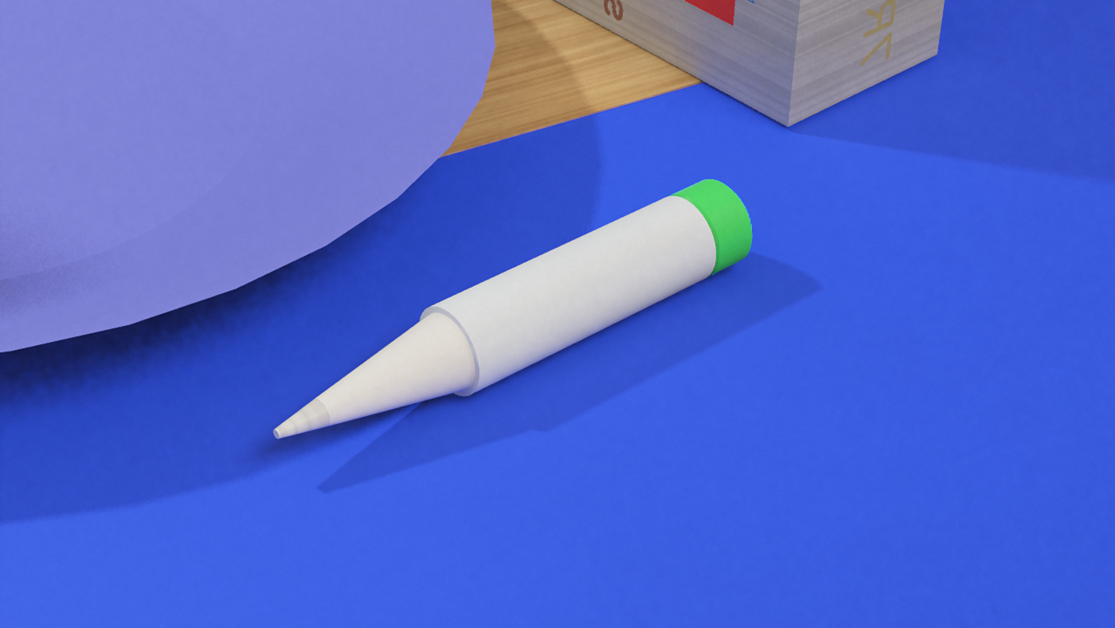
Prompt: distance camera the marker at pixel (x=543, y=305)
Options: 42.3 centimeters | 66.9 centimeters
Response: 42.3 centimeters

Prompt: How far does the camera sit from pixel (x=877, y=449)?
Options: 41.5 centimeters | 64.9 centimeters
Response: 41.5 centimeters

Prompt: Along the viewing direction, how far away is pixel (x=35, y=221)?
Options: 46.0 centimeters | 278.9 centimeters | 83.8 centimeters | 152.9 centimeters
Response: 46.0 centimeters

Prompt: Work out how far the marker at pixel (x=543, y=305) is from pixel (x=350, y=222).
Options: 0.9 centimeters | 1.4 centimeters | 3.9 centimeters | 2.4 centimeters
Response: 3.9 centimeters

